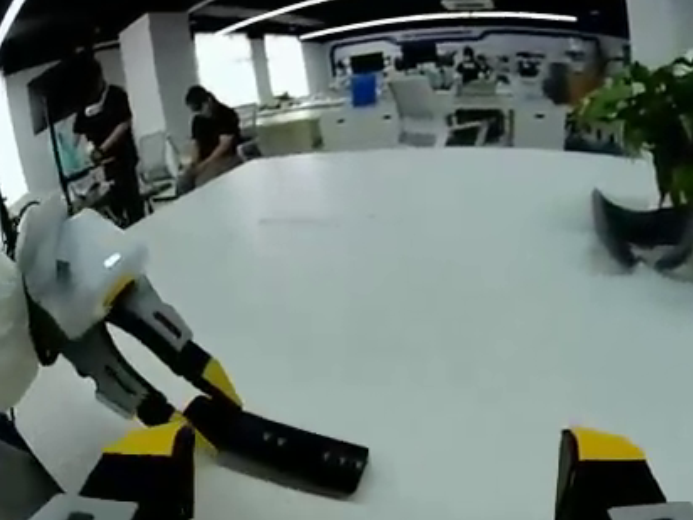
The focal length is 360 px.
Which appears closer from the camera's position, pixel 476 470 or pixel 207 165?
pixel 476 470

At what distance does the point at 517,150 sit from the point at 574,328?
0.815 m

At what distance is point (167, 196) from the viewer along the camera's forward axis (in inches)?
101.80

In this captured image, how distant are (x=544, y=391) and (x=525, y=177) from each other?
603mm

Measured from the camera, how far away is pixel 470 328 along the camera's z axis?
0.326m

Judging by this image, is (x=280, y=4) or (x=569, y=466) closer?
(x=569, y=466)

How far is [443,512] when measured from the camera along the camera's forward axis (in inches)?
6.90

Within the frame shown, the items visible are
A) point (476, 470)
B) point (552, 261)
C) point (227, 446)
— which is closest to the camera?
point (476, 470)

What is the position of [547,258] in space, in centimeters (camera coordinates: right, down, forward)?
(26.2, -0.2, 41.2)

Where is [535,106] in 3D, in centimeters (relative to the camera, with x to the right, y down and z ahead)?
(130.1, -108.0, 205.7)

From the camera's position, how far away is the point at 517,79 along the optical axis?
2634 mm

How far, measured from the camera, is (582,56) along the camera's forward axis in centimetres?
358.9

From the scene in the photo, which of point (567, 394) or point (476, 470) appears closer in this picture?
point (476, 470)

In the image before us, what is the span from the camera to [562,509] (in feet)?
0.206

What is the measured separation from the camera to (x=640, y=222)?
365 mm

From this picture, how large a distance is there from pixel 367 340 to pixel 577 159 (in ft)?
2.864

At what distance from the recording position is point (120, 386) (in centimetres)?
19.2

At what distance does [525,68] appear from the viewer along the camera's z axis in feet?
13.080

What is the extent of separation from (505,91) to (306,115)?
1764 mm

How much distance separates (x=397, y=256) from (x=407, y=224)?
0.109m

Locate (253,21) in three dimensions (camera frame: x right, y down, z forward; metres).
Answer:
(-1.336, -3.245, 3.935)

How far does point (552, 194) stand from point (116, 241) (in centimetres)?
69.6

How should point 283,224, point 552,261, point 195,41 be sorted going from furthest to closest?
1. point 195,41
2. point 283,224
3. point 552,261
